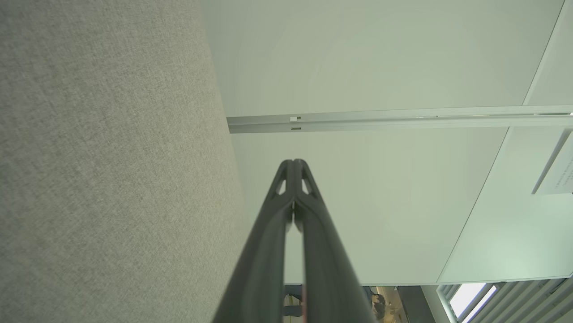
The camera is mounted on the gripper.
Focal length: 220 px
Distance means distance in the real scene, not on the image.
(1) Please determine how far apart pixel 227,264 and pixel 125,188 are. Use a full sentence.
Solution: The distance from pixel 227,264 to pixel 125,188 is 260 mm.
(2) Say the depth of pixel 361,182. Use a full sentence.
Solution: In camera coordinates, pixel 361,182 has a depth of 879 mm.
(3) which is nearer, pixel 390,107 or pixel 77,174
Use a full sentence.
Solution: Between pixel 390,107 and pixel 77,174, the one closer to the camera is pixel 77,174.
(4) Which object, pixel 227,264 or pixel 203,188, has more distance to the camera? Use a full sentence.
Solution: Of pixel 227,264 and pixel 203,188, the camera is farther from pixel 227,264.
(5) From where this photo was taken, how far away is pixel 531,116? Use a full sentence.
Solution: The image puts pixel 531,116 at a depth of 692 mm.
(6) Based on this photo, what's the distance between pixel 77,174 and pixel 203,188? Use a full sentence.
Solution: Taking depth into account, pixel 77,174 and pixel 203,188 are 170 mm apart.
